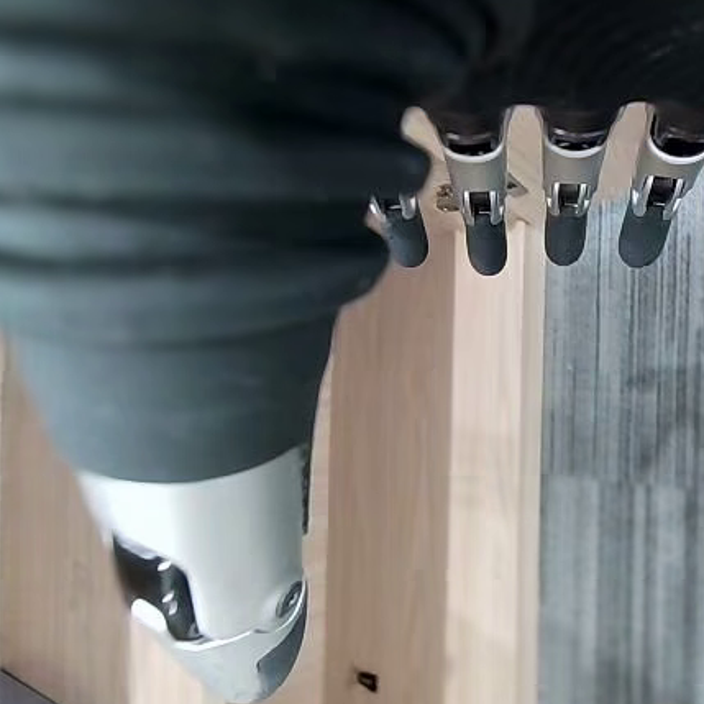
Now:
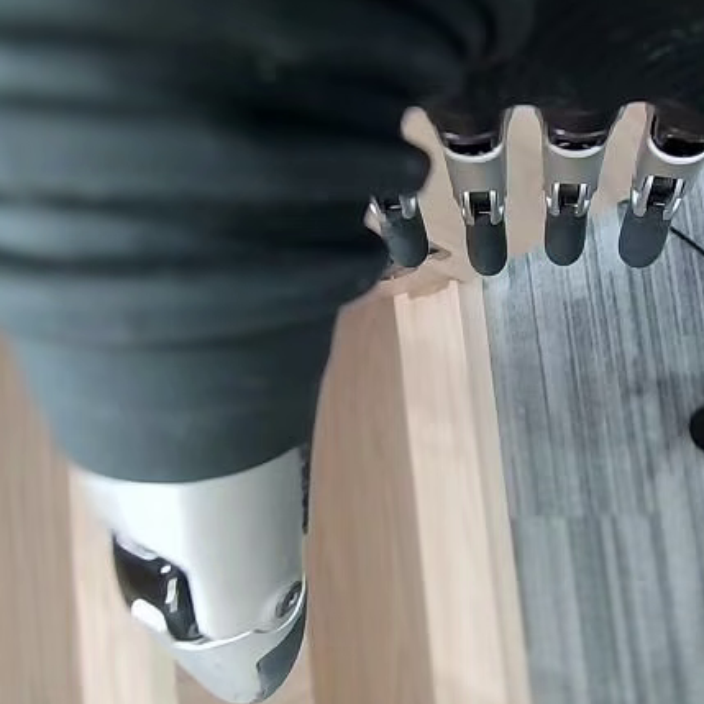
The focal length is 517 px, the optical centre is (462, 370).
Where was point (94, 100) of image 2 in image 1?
on the gripper
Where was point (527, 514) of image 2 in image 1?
[559, 471]
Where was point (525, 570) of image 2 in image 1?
[549, 526]
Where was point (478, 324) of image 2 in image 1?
[536, 273]
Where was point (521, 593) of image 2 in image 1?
[541, 547]
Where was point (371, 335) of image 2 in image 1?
[424, 271]
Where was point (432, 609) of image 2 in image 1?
[452, 550]
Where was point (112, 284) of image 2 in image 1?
on the gripper
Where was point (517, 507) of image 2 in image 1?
[549, 464]
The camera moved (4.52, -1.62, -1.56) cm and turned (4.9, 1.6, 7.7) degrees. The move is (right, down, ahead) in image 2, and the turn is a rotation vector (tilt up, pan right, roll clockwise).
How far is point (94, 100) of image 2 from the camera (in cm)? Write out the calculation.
In image 1: it moves with the camera, so can't triangulate
Depth ~ 3.7 cm
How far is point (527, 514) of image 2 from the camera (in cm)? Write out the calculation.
In image 1: (559, 471)
Lens distortion: small
Without the rotation = (559, 471) rotated by (-4.9, -1.6, -7.7) degrees = (562, 504)
Shift in x = 562 - 527 = 35 px
Pixels from centre = 562 - 462 = 100 px
Depth = (focal length * move right - pixels from centre * move ahead) / shift = (517 * 4.52 - 100 * (-1.56)) / 35 = (2336.84 - (-156)) / 35 = 2492.84 / 35 = 71.2 cm
